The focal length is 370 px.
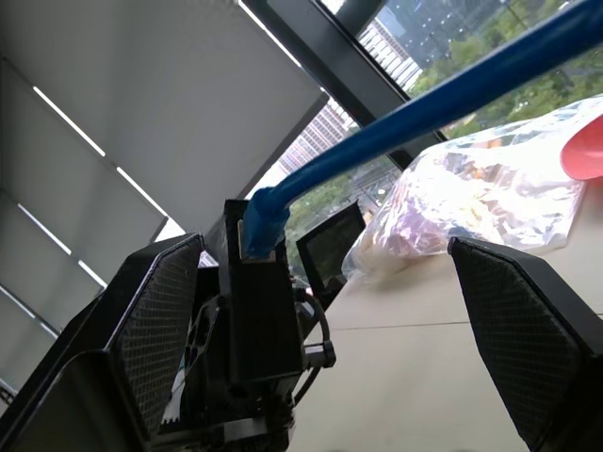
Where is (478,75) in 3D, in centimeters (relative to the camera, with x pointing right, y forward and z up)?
(3.1, 6.3, 2.6)

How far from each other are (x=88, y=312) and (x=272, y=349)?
72 mm

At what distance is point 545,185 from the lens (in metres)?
0.407

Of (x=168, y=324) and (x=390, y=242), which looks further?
(x=390, y=242)

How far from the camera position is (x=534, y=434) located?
2.71 inches

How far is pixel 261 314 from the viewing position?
0.417ft

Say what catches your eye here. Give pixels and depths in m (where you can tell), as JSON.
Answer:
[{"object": "blue Ethernet cable", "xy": [261, 223]}, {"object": "box", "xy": [259, 310], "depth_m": 0.127}]

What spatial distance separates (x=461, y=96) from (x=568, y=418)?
2.26 inches

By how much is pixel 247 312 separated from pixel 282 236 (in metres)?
0.030

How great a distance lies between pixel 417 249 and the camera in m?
0.492

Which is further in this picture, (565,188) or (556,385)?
(565,188)

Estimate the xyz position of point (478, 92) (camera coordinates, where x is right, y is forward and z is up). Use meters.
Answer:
(0.031, 0.063, 0.023)

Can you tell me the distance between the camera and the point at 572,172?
1.214 ft

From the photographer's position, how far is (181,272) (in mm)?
86

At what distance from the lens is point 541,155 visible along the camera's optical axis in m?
0.427

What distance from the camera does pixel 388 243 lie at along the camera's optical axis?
21.47 inches

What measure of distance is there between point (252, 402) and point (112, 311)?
0.100 meters

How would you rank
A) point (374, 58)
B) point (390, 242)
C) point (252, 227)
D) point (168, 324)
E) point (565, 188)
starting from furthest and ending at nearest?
1. point (374, 58)
2. point (390, 242)
3. point (565, 188)
4. point (252, 227)
5. point (168, 324)
